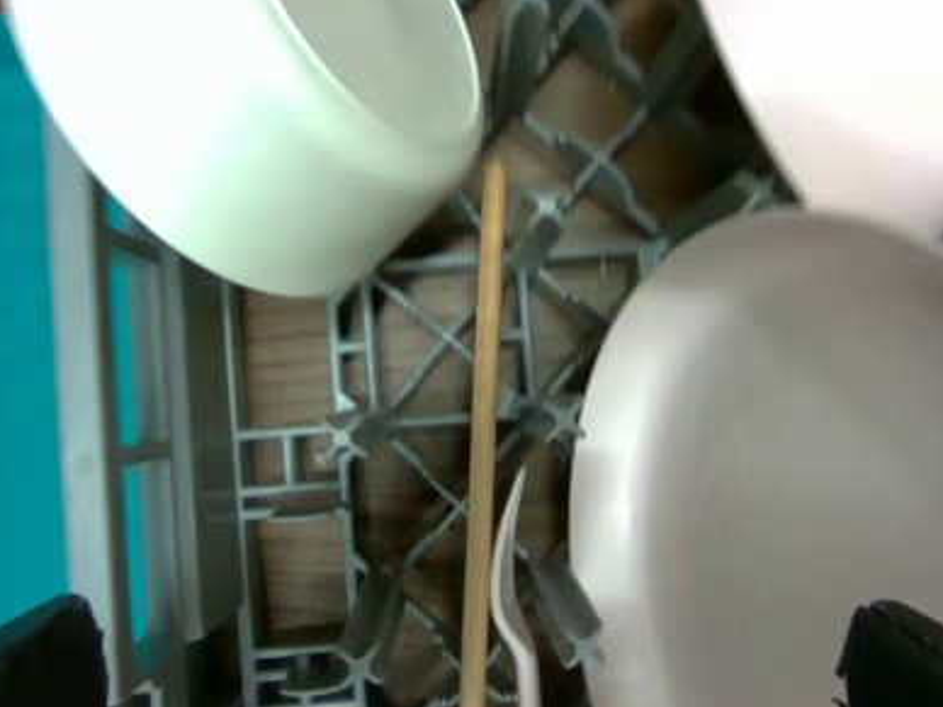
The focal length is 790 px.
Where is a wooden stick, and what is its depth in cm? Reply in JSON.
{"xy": [494, 188], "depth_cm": 24.7}
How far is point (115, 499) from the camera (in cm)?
17.6
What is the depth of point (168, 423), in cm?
21.0
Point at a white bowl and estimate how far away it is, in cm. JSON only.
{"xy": [246, 42], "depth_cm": 14.7}
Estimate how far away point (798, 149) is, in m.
0.170
